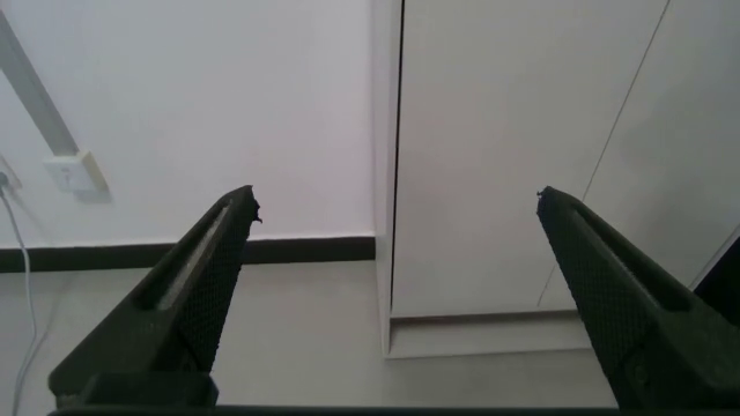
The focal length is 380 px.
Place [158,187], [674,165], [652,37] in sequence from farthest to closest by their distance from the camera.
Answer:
[158,187]
[674,165]
[652,37]

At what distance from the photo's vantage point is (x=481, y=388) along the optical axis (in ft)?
2.15

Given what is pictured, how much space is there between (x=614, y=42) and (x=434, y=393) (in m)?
0.58

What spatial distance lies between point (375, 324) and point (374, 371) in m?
0.10

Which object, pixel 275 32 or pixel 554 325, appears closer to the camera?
pixel 275 32

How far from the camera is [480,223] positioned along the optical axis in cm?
48.9

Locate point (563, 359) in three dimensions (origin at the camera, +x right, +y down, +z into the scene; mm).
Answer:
(378, 282, 703)

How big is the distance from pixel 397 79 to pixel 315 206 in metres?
0.45

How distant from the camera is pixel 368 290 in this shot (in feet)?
2.63

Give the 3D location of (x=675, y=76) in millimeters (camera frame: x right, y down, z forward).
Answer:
(324, -141, 381)

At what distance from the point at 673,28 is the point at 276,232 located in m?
0.70

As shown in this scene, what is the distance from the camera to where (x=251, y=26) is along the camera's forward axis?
0.57 metres

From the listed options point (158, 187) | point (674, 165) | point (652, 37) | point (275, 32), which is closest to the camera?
point (652, 37)

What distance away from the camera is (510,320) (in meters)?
0.73

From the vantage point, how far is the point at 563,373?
2.230ft

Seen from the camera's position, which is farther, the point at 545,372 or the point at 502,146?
the point at 545,372

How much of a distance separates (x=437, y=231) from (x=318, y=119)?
31.0 cm

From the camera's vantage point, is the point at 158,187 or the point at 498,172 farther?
the point at 158,187

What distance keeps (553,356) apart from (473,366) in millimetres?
164

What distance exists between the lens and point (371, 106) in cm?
65.0

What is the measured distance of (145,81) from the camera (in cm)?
61.2

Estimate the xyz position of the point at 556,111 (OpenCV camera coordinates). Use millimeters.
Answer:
(205, -108, 396)

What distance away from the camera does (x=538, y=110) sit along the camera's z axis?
0.40m
